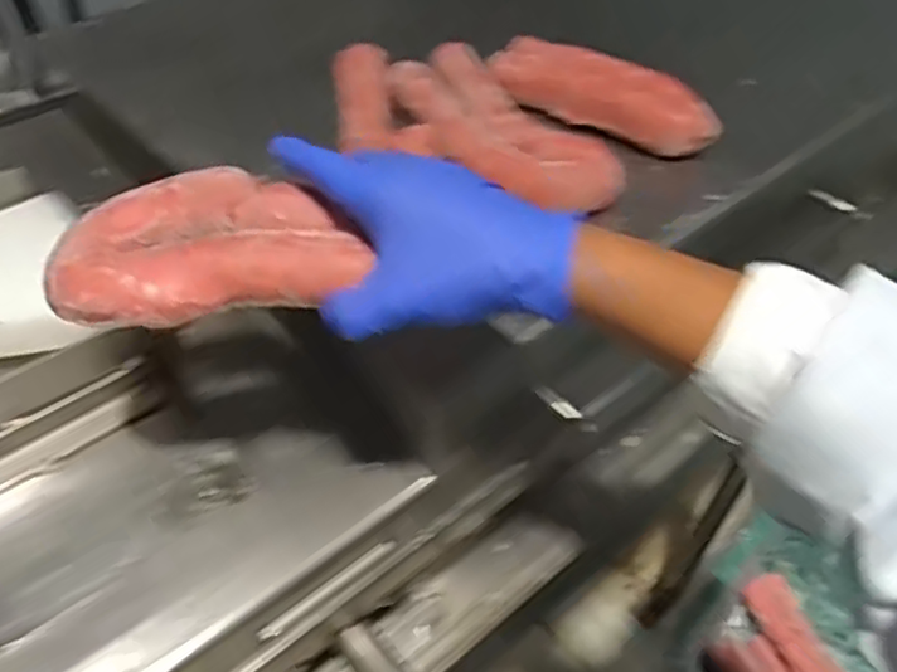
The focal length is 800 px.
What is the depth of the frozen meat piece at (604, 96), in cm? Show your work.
Edge pixels: (493, 53), (719, 135)
True size ≈ 20.1 cm
Size in pixels = √((719 - 493)² + (135 - 53)²) = 240 px
Distance = focal length · true size / size in pixels = 800 · 20.1 / 240 = 67.0 cm
